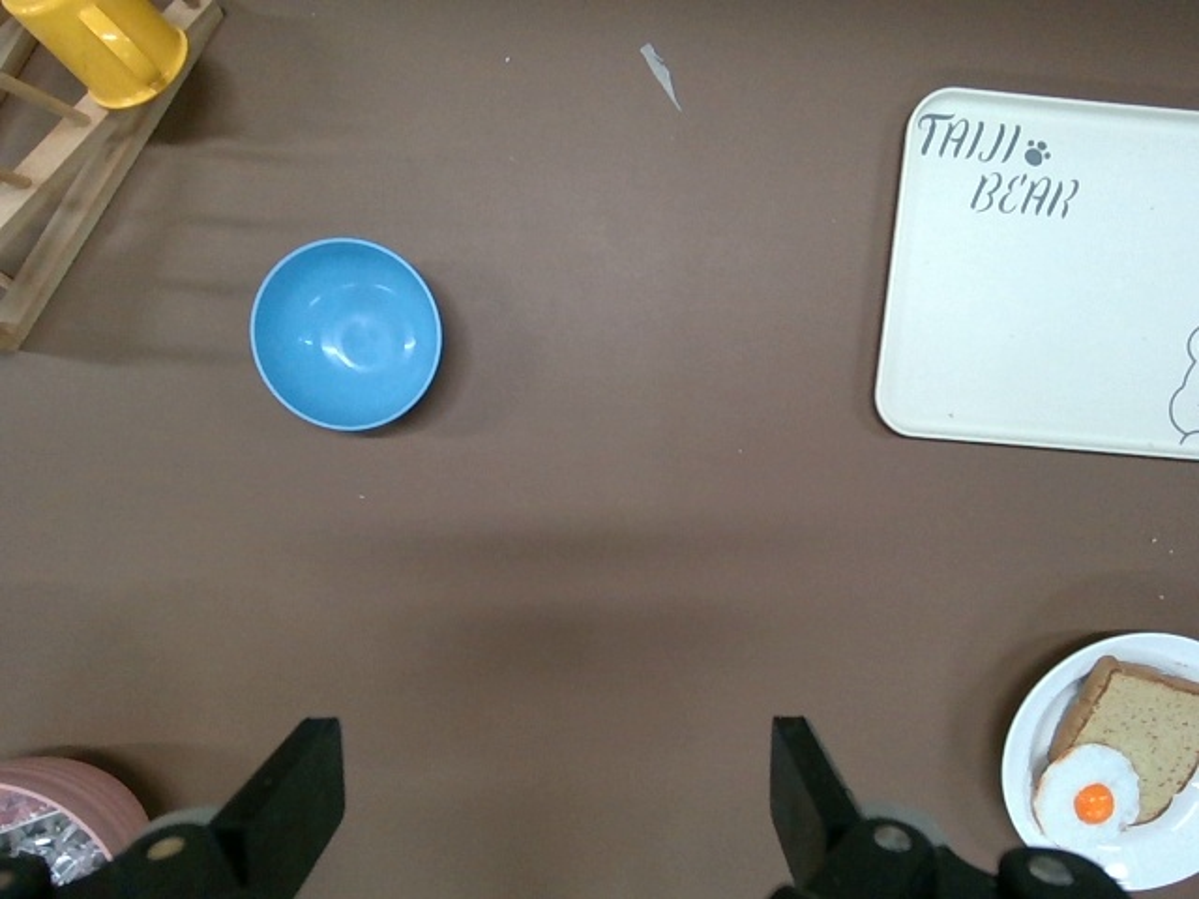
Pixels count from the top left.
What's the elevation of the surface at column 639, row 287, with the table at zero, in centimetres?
0.0 cm
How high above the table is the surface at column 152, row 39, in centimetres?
3.8 cm
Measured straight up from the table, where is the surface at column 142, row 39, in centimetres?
4.5 cm
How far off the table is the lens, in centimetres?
57.0 cm
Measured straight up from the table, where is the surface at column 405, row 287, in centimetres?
1.7 cm
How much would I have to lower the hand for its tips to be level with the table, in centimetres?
41.3 cm
